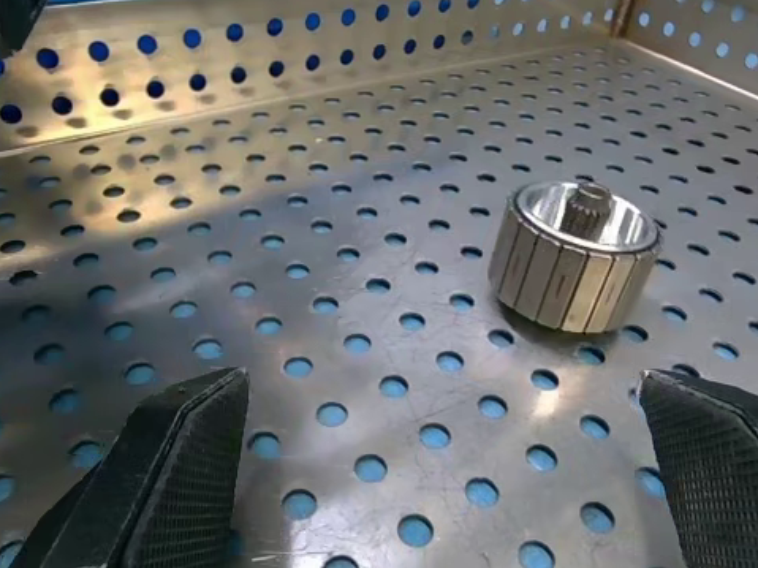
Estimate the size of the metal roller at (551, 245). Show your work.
Actual size ≈ 3.6 cm
Edge pixels: (501, 222), (642, 288)
Size in the image = √((642 − 501)² + (288 − 222)²) = 156 px
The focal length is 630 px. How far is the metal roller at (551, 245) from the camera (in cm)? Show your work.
Distance = focal length × actual size ÷ size in the image = 630 × 3.6 ÷ 156 = 14.5 cm
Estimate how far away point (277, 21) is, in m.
0.238
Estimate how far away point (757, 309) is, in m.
0.172
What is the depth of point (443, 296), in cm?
16.6
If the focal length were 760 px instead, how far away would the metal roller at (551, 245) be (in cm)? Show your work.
Distance = focal length × actual size ÷ size in the image = 760 × 3.6 ÷ 156 = 17.5 cm
